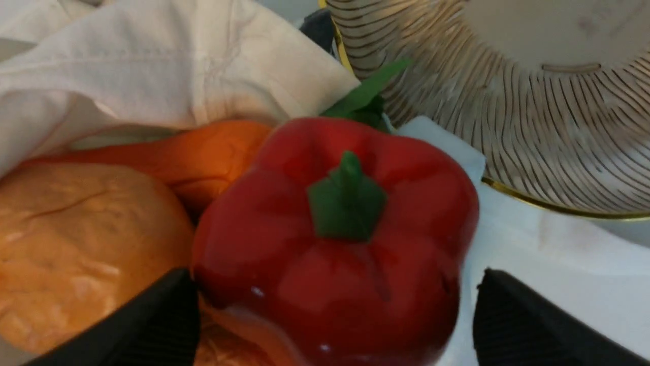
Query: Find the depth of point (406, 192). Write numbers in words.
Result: eleven centimetres
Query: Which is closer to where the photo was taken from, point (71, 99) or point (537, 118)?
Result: point (71, 99)
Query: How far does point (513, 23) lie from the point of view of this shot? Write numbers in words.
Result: twenty-three centimetres
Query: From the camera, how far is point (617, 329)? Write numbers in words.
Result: twenty-one centimetres
